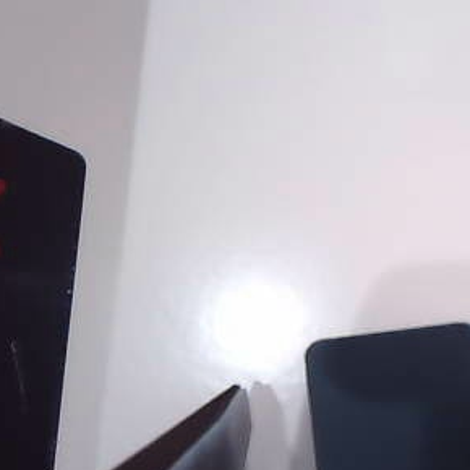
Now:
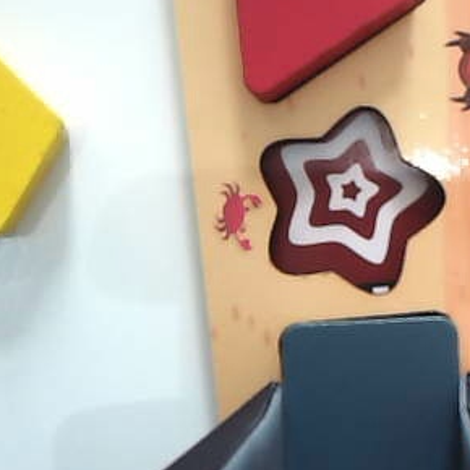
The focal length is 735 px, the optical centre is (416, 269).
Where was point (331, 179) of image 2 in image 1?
out of view
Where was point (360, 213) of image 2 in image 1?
out of view
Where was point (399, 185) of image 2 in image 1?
out of view
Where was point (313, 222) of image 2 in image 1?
out of view
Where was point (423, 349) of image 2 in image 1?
moved
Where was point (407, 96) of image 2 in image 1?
out of view
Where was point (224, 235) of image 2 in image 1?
out of view
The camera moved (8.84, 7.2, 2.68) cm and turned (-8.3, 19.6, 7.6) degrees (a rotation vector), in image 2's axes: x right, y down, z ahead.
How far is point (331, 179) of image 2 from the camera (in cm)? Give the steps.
Match in image 1: out of view, so can't triangulate
Depth ~ 13.9 cm
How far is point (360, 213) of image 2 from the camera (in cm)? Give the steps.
Match in image 1: out of view, so can't triangulate
Depth ~ 14.0 cm
